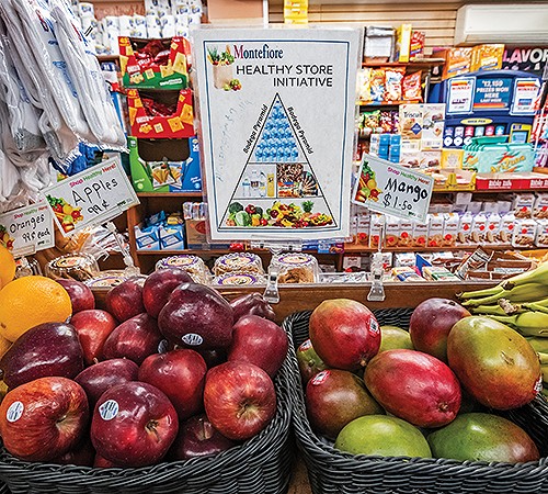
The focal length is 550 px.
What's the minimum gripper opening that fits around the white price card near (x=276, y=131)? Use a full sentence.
The span of the white price card near (x=276, y=131) from edge to edge is 19.7 cm.
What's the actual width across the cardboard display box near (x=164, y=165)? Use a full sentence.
The real-world width of the cardboard display box near (x=164, y=165) is close to 21.0 cm.
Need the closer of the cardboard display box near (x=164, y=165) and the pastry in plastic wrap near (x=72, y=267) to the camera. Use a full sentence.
Looking at the cardboard display box near (x=164, y=165) and the pastry in plastic wrap near (x=72, y=267), the camera sits closer to the pastry in plastic wrap.
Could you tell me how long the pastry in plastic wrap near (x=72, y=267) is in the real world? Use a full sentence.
The actual length of the pastry in plastic wrap near (x=72, y=267) is close to 9.2 cm.
